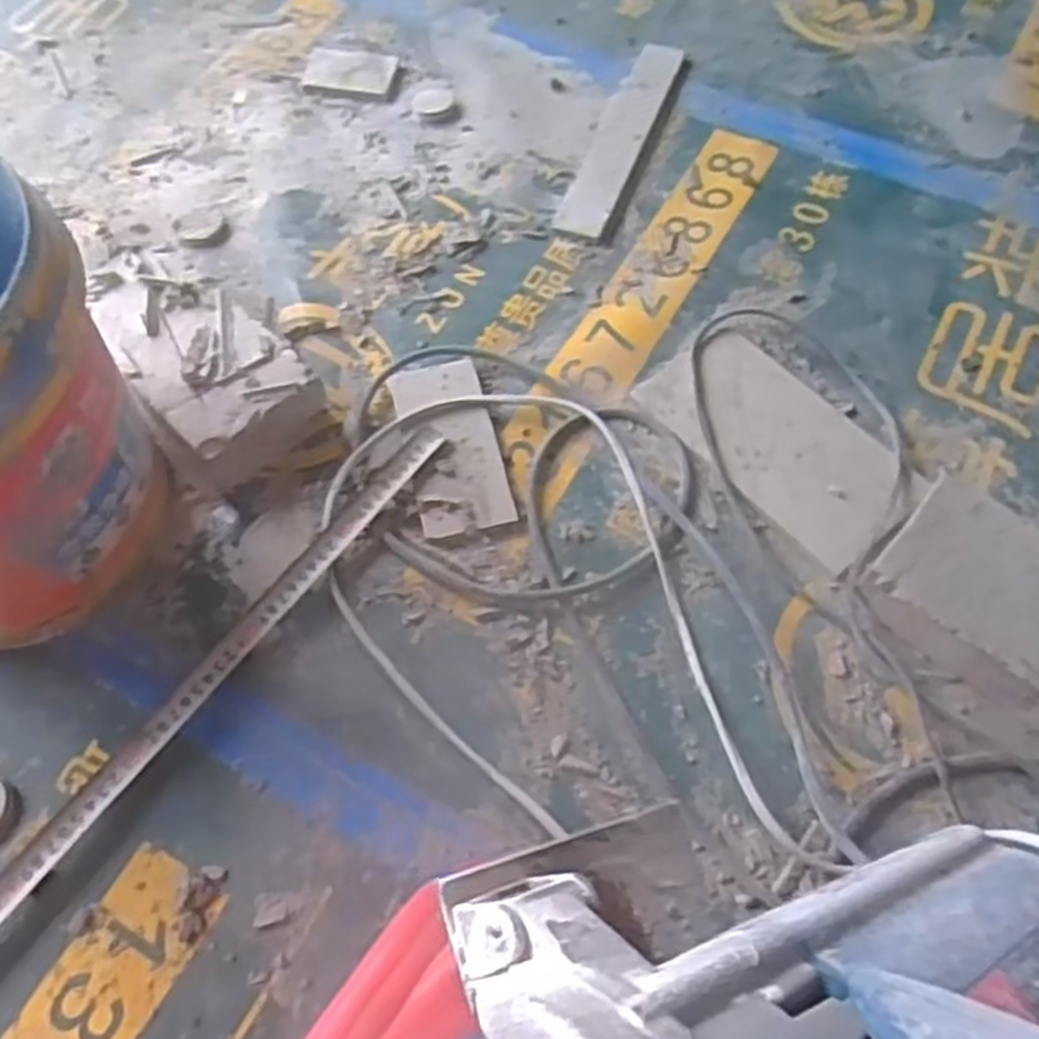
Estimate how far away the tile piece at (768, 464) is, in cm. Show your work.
Opposite edges: (677, 356), (881, 534)
Actual size ≈ 20.4 cm
Apparent size = sqrt((881 - 677)^2 + (534 - 356)^2) = 271 px
Focal length ≈ 910 px
Distance = focal length * actual size / apparent size = 910 * 20.4 / 271 = 68.5 cm
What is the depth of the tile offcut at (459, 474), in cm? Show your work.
Opposite edges: (429, 365), (470, 534)
Actual size ≈ 13.0 cm
Apparent size = sqrt((470 - 429)^2 + (534 - 365)^2) = 174 px
Distance = focal length * actual size / apparent size = 910 * 13.0 / 174 = 68.0 cm
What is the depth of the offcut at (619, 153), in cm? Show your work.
Opposite edges: (664, 46), (574, 236)
Actual size ≈ 19.5 cm
Apparent size = sqrt((664 - 574)^2 + (236 - 46)^2) = 210 px
Distance = focal length * actual size / apparent size = 910 * 19.5 / 210 = 84.5 cm
